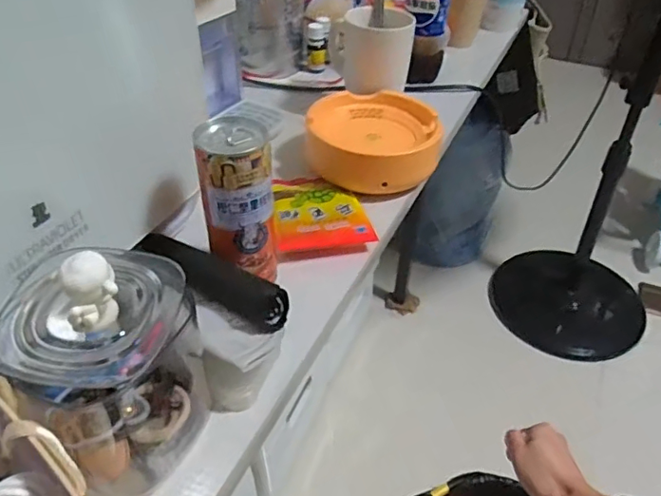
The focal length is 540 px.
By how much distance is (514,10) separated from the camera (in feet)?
2.818

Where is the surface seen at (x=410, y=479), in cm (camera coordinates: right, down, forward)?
(15.5, 44.4, 104.0)

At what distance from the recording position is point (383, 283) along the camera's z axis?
1383 millimetres

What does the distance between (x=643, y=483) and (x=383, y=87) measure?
1177 millimetres

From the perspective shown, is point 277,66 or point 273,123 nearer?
point 273,123

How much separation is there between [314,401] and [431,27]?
761 millimetres

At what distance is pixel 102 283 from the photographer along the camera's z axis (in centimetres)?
26.4

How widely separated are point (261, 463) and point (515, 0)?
872 mm

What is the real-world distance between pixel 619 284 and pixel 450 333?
456 mm

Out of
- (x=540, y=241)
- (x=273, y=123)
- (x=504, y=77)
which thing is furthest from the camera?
(x=540, y=241)

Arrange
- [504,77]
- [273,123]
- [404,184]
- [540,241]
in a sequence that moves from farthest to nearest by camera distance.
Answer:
1. [540,241]
2. [504,77]
3. [273,123]
4. [404,184]

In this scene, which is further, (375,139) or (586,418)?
(586,418)

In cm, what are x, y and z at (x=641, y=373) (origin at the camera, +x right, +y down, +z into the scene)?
(80.7, 32.6, 138.5)

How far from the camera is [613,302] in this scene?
4.562 ft

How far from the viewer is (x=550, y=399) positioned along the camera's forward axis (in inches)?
51.90

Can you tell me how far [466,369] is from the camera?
1370 millimetres

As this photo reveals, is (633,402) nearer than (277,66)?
No

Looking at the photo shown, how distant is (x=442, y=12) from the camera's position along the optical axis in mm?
675

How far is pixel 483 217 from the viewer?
1.384 meters

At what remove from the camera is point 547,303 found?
4.694ft

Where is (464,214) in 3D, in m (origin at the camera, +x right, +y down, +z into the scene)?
(0.339, -0.085, 1.357)

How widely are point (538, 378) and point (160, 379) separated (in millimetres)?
1191

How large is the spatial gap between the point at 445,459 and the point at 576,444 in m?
0.437
